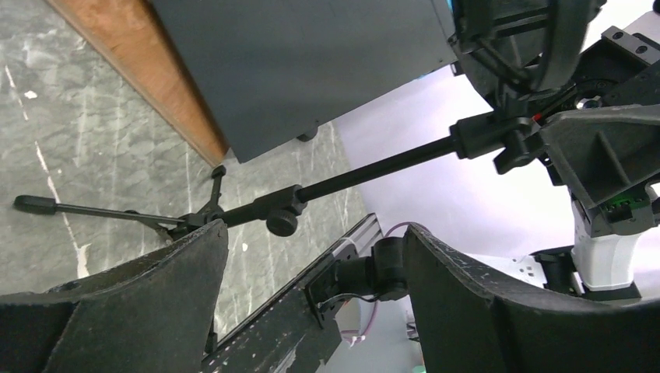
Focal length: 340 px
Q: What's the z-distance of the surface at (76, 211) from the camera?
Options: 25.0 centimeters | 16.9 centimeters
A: 25.0 centimeters
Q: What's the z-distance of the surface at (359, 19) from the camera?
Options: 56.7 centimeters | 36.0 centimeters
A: 36.0 centimeters
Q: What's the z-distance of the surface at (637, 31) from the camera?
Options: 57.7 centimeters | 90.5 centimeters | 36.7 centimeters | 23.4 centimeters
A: 23.4 centimeters
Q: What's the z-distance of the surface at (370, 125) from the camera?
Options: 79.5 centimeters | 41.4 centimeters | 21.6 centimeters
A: 79.5 centimeters
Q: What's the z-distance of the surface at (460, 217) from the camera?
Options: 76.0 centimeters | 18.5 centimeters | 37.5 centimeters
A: 76.0 centimeters
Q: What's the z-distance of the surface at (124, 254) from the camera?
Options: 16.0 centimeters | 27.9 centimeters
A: 27.9 centimeters
